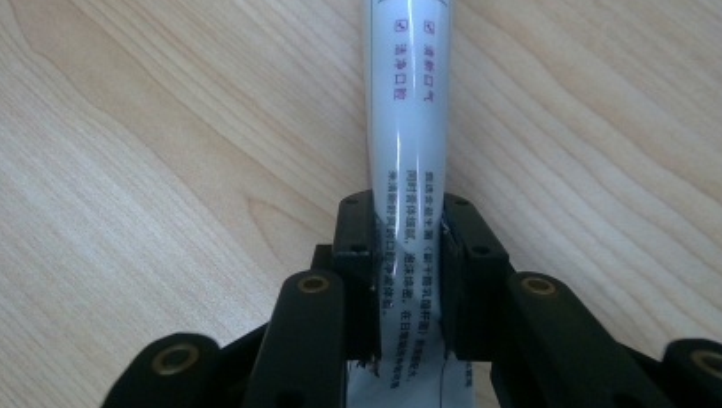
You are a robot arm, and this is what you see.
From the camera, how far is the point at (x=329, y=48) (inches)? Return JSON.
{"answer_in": 5.8}
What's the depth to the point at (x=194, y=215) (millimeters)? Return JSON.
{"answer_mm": 135}
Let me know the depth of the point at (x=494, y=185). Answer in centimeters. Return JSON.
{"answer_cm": 14.0}
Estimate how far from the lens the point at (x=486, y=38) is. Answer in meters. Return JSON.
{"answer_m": 0.149}
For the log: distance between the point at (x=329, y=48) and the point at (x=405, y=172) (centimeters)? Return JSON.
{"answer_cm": 7.9}
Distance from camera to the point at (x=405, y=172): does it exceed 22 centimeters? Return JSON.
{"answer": false}
